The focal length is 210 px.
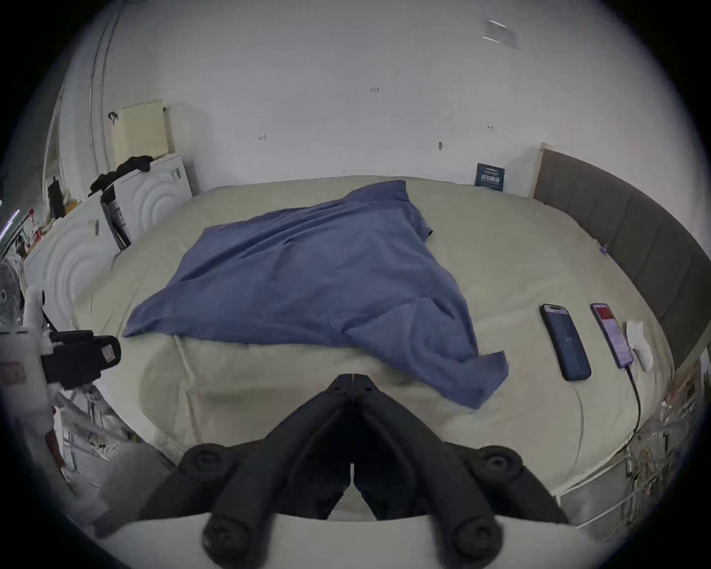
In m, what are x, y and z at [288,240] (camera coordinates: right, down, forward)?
(-0.140, -0.092, 0.416)

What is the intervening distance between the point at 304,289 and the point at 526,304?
0.374 metres

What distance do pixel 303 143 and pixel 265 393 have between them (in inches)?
46.13

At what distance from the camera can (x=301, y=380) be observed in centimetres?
21.5

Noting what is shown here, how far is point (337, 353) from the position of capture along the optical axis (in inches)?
9.50

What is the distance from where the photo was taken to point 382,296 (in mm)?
297

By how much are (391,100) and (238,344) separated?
114.8 cm

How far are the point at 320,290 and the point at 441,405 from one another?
8.76 inches

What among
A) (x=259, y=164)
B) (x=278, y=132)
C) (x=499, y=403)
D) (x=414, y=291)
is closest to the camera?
(x=499, y=403)

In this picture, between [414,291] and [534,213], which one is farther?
[534,213]

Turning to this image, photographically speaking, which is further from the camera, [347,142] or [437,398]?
[347,142]

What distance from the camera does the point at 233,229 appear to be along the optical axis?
1.625 ft

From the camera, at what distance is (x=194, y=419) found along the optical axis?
16.3cm

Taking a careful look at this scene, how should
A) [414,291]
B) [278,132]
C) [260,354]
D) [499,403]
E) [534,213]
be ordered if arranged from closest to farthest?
[499,403], [260,354], [414,291], [534,213], [278,132]

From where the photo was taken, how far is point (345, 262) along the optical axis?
0.360 meters

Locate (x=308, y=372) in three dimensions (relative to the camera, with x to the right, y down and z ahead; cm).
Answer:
(-5.4, 9.9, 22.3)

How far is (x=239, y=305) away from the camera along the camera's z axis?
11.49 inches

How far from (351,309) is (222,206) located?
79.2 cm

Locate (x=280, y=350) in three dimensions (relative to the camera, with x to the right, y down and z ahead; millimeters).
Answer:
(-94, 82, 243)

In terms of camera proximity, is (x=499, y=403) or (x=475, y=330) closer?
(x=499, y=403)

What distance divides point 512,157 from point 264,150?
139.5 centimetres

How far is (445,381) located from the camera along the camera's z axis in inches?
7.80

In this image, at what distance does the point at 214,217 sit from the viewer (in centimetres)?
62.1
